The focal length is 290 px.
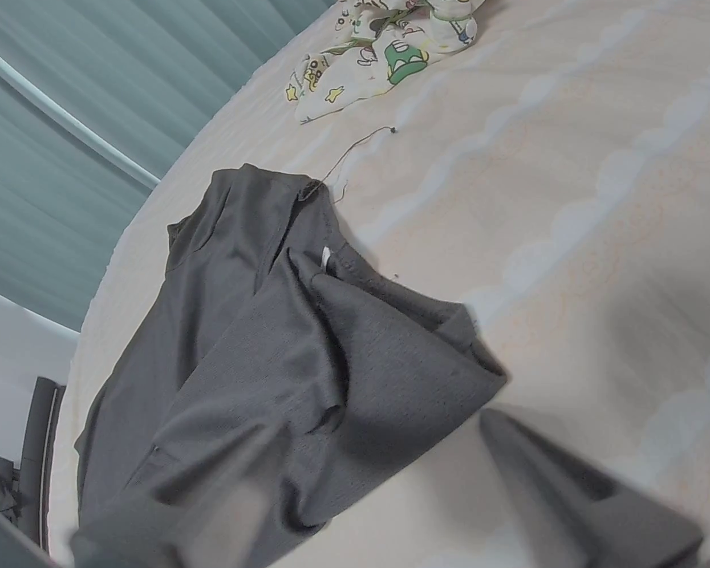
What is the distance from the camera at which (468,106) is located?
0.16 metres

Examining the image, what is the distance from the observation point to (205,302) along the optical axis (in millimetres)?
249

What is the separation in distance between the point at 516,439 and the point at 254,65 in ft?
5.47

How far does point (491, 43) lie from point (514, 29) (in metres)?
0.03

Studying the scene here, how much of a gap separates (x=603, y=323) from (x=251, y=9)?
65.63 inches

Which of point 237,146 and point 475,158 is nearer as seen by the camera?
point 475,158

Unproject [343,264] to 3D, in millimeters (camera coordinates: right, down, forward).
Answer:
(-6, -10, 157)

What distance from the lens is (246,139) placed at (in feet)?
1.47

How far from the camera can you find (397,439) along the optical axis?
10.2cm

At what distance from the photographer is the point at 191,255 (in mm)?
322

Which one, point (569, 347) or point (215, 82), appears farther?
point (215, 82)

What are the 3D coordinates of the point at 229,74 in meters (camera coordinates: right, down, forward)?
(-0.630, -1.002, 1.186)

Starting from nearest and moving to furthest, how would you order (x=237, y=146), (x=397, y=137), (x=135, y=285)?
(x=397, y=137) < (x=237, y=146) < (x=135, y=285)

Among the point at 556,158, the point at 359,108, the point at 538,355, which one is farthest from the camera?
the point at 359,108

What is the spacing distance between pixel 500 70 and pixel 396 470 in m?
0.24

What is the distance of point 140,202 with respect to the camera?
1.47 meters

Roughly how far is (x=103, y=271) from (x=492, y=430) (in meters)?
2.35

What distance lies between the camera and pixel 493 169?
13.3cm

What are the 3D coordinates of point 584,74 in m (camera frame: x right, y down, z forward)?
(0.131, -0.120, 0.116)

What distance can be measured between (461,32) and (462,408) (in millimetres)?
273

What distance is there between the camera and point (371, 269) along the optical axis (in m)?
0.15

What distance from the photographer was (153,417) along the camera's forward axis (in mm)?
233

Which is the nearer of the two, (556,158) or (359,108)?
(556,158)
